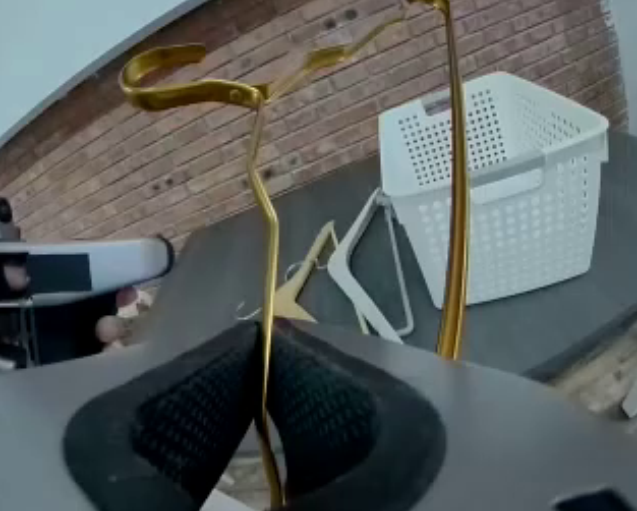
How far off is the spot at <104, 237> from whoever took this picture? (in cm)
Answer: The image puts the spot at <104, 237> at a depth of 109.7 centimeters.
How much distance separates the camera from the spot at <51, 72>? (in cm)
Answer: Along the camera's viewing axis, the spot at <51, 72> is 61.3 centimeters out.
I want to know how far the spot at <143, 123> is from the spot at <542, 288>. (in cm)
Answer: Measured point to point, the spot at <143, 123> and the spot at <542, 288> are 111.7 centimeters apart.
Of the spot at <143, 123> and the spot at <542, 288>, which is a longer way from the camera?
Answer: Comparing the spot at <542, 288> and the spot at <143, 123>, the more distant object is the spot at <143, 123>.
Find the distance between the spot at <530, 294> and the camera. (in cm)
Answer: The spot at <530, 294> appears at a camera distance of 39.9 centimeters.
